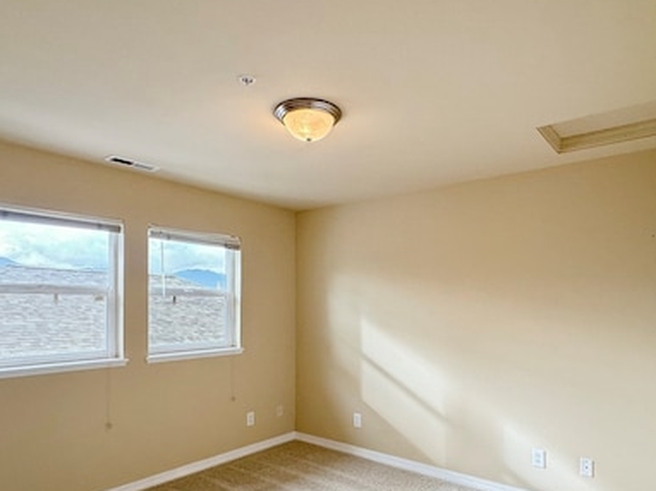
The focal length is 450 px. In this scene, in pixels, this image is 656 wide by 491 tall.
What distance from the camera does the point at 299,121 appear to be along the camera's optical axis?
226 cm

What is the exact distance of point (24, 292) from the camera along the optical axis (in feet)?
9.77

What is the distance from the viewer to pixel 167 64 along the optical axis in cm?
201

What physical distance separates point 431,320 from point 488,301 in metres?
0.51

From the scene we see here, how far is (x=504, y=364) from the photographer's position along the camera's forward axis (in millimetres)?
3241

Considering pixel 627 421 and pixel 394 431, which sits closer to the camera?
pixel 627 421

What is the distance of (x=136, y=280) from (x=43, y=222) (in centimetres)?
70

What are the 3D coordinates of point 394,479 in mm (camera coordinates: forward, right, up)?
(3400, 543, -1925)

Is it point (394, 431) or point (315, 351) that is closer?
point (394, 431)

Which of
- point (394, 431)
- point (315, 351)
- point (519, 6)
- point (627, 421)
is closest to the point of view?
point (519, 6)

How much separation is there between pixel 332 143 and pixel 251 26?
3.89 feet

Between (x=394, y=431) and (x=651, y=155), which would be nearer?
(x=651, y=155)

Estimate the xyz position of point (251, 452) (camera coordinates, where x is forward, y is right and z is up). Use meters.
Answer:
(4.04, -0.72, -1.97)

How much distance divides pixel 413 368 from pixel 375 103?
7.65 ft

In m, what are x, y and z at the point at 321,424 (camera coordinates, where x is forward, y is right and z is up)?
(4.33, -0.05, -1.83)

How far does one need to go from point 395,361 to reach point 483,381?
817mm

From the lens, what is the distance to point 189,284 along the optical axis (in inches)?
154

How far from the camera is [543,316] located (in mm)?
3103

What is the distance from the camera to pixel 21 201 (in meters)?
3.00

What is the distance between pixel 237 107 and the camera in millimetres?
2376

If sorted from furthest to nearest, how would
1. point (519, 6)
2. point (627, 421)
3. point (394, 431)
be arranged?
point (394, 431), point (627, 421), point (519, 6)

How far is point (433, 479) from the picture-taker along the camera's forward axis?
3402 millimetres

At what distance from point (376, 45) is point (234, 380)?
318 centimetres
